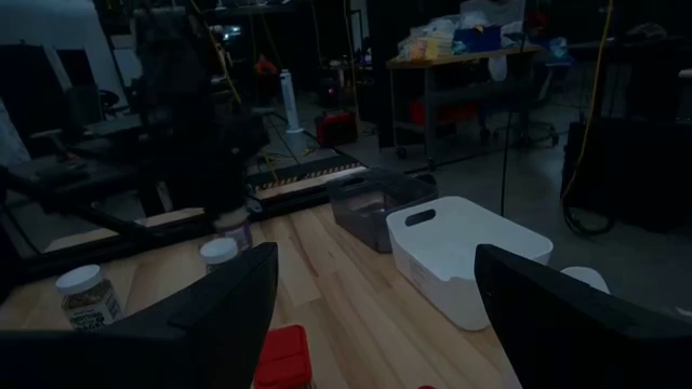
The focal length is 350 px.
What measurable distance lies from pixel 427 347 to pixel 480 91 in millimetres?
3206

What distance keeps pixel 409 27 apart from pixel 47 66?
143.39 inches

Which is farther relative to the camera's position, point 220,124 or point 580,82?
point 580,82

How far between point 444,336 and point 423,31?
2.935 meters

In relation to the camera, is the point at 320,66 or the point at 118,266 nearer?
the point at 118,266

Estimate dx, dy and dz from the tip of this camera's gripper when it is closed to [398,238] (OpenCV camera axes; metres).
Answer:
(0.060, 0.041, 0.394)

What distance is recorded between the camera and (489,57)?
9.947 ft

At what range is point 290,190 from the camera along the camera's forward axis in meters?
0.856

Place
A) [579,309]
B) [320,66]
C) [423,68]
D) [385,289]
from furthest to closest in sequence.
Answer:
[320,66] → [423,68] → [385,289] → [579,309]

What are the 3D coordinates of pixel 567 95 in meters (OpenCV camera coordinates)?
(2.213, -1.024, 3.541)

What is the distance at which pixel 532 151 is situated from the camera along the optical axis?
344.2cm

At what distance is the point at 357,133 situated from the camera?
4.051 metres

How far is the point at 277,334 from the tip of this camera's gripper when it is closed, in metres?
0.257

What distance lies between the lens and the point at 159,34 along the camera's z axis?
1.230 feet

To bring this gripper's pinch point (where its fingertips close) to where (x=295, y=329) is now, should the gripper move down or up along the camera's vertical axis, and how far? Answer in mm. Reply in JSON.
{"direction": "down", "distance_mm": 107}

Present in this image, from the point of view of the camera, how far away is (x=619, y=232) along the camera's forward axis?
2.011 metres

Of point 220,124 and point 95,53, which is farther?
point 95,53

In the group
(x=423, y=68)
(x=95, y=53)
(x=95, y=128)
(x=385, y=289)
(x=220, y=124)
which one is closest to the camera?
(x=220, y=124)

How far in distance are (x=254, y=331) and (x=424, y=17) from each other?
3.727 m

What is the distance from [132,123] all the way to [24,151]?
11.285 ft

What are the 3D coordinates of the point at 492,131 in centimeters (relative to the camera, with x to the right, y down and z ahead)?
(150.8, -68.5, 368.7)

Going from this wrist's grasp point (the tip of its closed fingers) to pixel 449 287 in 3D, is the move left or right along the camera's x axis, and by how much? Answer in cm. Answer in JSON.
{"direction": "right", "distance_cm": 10.5}

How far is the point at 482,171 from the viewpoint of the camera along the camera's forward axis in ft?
10.119

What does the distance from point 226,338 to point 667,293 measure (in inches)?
82.17

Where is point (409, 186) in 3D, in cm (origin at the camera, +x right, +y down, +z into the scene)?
(11.2, -1.9, 65.4)

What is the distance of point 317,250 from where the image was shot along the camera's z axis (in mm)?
619

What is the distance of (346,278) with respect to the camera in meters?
0.532
